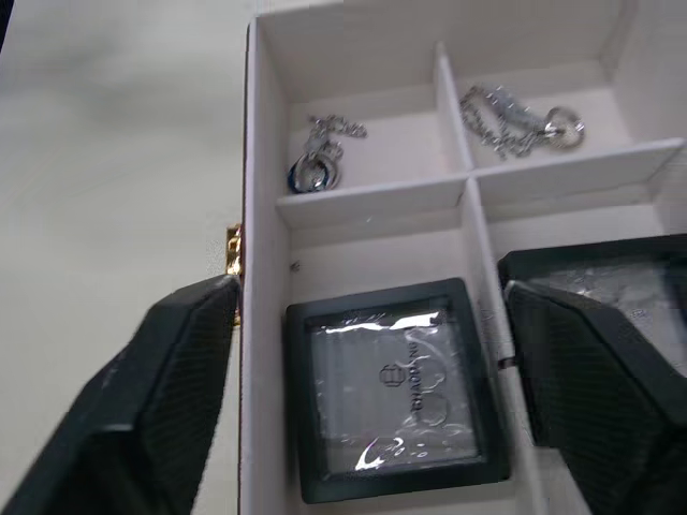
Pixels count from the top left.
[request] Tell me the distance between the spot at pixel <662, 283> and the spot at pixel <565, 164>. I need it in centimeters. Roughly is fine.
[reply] About 6 cm apart.
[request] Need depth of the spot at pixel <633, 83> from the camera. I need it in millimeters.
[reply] It's 173 mm away.
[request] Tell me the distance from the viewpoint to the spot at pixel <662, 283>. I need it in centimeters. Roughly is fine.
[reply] The spot at pixel <662, 283> sits about 15 cm away.
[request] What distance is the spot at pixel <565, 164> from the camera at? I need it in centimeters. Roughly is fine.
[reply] 16 cm or so.
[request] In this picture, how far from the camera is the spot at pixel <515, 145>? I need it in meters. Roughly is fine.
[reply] Depth: 0.19 m.
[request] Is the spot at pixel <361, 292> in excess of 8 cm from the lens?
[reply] Yes.
